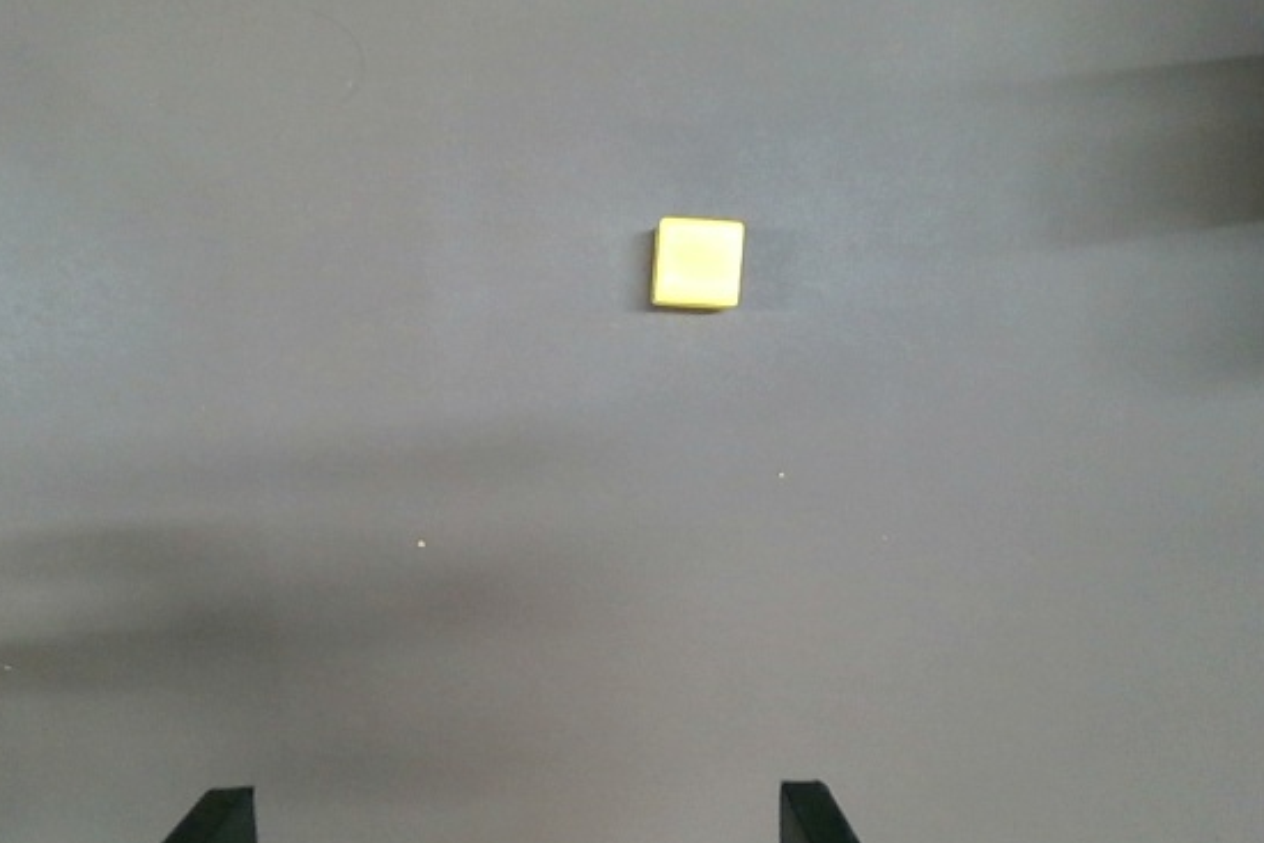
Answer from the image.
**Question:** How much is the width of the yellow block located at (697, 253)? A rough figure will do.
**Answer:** 5 centimeters

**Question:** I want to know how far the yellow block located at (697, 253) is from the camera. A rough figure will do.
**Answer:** 53 centimeters

